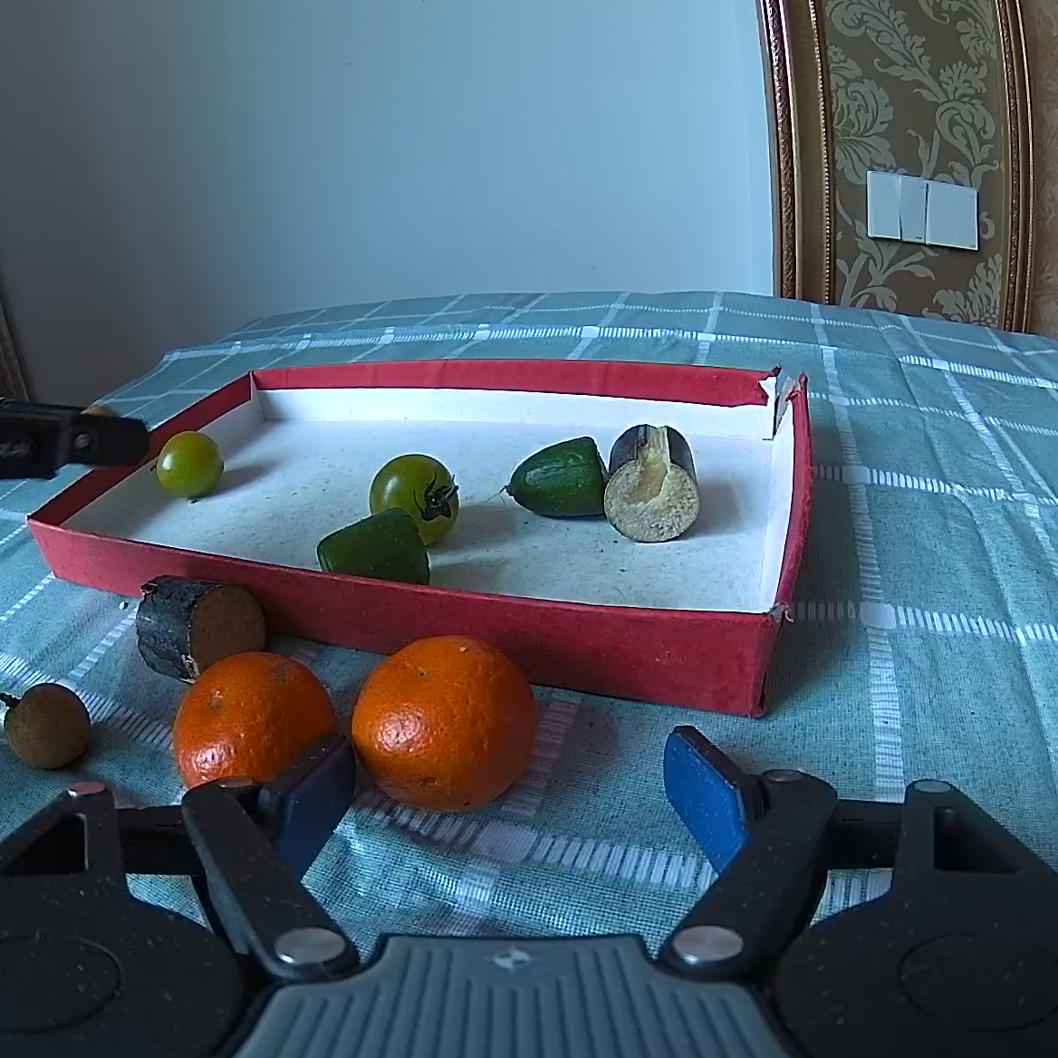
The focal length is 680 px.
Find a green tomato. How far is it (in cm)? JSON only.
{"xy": [414, 485], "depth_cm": 24.2}
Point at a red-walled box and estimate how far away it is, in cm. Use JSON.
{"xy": [590, 608], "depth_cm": 16.7}
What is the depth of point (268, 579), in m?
0.201
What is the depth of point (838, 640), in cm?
19.3
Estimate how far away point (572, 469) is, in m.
0.252
